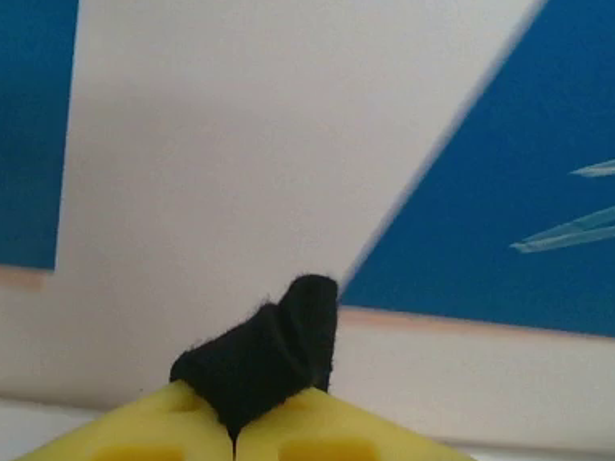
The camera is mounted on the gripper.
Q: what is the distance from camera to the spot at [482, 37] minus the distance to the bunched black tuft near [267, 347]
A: about 10.4 cm
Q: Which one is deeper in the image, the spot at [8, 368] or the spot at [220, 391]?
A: the spot at [8, 368]
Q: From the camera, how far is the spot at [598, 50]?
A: about 19.1 cm
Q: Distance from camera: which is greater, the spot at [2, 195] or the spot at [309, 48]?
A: the spot at [2, 195]
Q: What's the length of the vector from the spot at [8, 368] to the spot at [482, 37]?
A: about 27.7 cm
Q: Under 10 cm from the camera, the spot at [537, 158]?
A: no
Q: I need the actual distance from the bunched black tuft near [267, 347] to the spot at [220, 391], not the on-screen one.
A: about 0.9 cm
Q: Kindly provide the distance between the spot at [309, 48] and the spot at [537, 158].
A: about 9.5 cm
